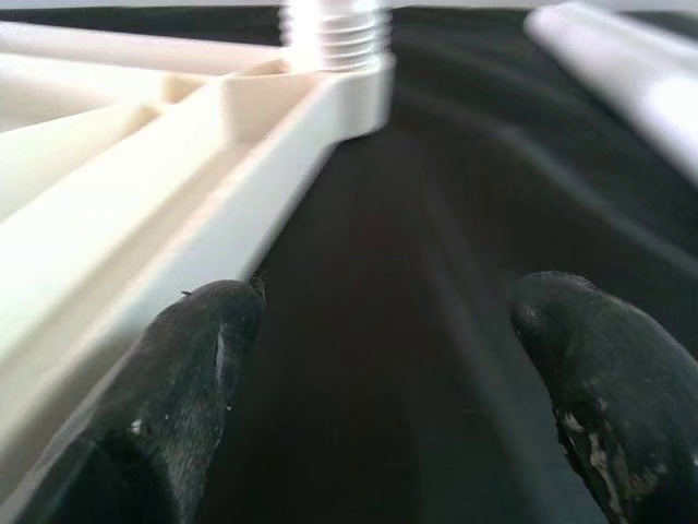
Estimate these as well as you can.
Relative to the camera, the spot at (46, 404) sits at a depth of 0.081 metres.
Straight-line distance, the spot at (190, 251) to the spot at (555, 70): 0.341 metres.
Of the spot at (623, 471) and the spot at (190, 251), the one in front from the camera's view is the spot at (623, 471).
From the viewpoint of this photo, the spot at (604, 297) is 0.076 metres away.
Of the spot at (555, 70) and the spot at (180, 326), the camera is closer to the spot at (180, 326).
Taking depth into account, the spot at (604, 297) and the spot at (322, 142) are 0.166 metres apart.
